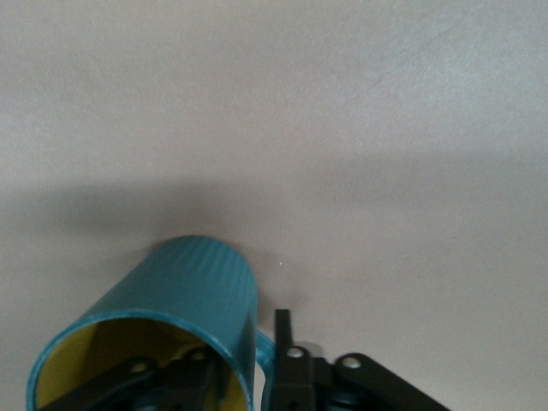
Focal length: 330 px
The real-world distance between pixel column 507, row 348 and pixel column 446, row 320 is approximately five centimetres.
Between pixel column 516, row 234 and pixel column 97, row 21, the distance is twenty-seven centimetres.
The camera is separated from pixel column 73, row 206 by twenty centimetres.
